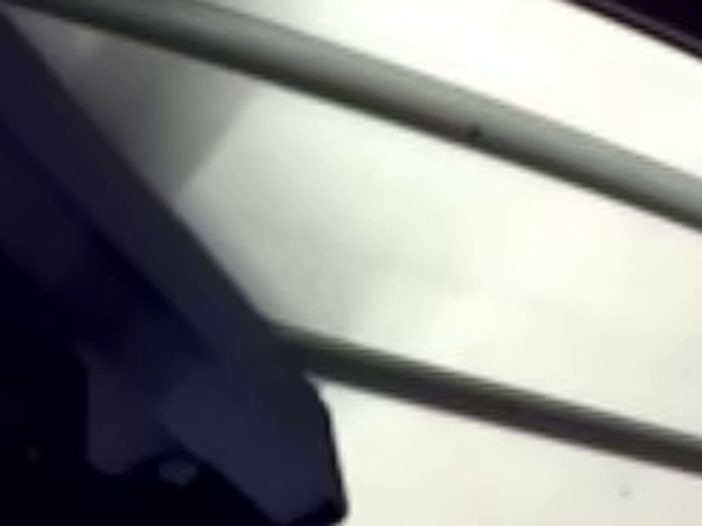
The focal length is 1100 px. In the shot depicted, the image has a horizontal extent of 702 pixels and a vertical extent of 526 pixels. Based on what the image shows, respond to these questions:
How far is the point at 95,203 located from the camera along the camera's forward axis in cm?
14.7

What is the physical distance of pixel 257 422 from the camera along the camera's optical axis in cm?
16.4

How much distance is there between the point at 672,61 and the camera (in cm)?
17.8

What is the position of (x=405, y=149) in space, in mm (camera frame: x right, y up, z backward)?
(9, 18, -178)

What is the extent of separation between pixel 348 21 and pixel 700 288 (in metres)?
0.086

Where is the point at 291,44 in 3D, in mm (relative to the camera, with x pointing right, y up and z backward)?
(-9, 35, -171)

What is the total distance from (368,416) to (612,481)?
58 millimetres

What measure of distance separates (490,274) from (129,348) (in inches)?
2.68

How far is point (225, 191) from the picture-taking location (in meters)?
0.177

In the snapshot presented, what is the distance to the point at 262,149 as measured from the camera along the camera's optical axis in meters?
0.175

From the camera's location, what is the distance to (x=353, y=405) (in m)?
0.201

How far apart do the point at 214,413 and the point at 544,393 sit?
7.3 cm

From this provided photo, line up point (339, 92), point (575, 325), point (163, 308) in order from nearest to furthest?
point (163, 308) → point (339, 92) → point (575, 325)

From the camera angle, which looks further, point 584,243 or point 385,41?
point 584,243

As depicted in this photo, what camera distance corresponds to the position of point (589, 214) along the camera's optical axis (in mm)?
190

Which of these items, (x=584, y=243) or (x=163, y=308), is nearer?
(x=163, y=308)

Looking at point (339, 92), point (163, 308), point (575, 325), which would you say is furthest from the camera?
point (575, 325)

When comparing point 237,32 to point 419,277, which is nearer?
point 237,32

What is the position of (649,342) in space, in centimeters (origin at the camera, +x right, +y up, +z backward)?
(5.8, -1.5, -20.5)

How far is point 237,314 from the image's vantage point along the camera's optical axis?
17.5 cm

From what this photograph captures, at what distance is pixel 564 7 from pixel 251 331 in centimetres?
7.3

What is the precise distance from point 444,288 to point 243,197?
1.57 inches

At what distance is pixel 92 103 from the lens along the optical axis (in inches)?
6.54
